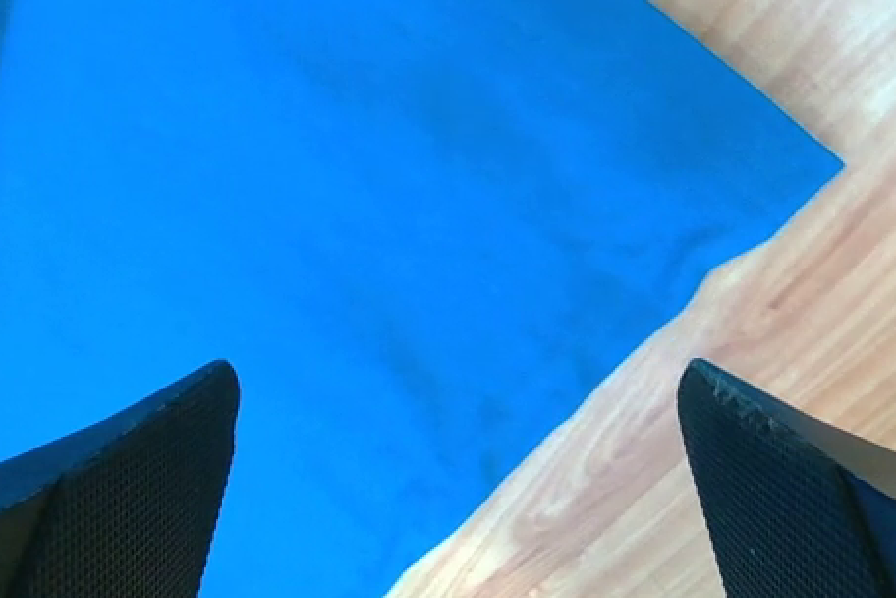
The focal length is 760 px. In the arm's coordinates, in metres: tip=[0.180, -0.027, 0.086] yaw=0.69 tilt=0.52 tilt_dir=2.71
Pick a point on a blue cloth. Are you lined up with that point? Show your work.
Blue cloth: pixel (327, 130)
Where the gripper would land: (523, 250)
Offset right in the picture ≈ -0.056 m
Offset up in the picture ≈ 0.031 m
Picture right, in the arm's axes = (cos(yaw), sin(yaw)) = (cos(0.69), sin(0.69)) = (0.771, 0.637)
Picture up, in the arm's axes = (-sin(yaw), cos(yaw)) = (-0.637, 0.771)
Move = offset right · picture right + offset up · picture up = -0.056 · (0.771, 0.637) + 0.031 · (-0.637, 0.771) = (-0.063, -0.012) m
Goal = tip + move = (0.180, -0.027) + (-0.063, -0.012) = (0.117, -0.039) m
Distance to move = √((-0.063)² + (-0.012)²) = 0.064 m
Lined up (within 0.02 m)? 0.064 ≥ 0.02, so no
